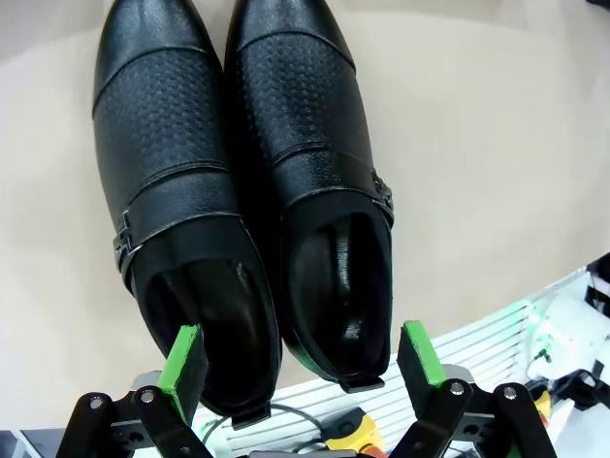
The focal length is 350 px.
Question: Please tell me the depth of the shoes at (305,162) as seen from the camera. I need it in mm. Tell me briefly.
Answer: Along the camera's viewing axis, the shoes at (305,162) is 161 mm out.

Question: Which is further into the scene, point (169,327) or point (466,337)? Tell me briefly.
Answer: Of point (169,327) and point (466,337), the more distant from the viewpoint is point (466,337).

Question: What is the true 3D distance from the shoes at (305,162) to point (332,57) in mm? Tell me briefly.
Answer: Measured in 3D, the distance from the shoes at (305,162) to point (332,57) is 73 mm.

